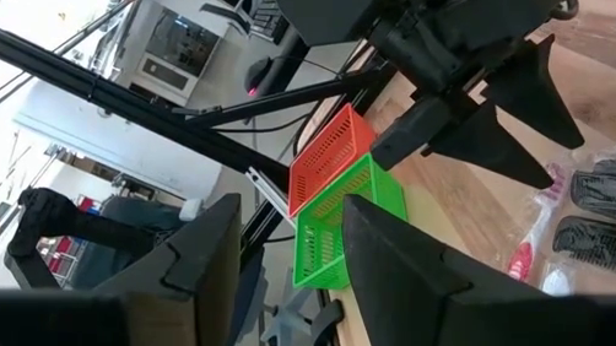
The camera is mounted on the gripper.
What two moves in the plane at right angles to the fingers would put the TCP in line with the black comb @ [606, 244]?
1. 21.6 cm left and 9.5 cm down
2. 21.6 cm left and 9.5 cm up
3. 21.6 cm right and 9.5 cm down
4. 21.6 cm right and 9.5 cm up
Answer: 3. 21.6 cm right and 9.5 cm down
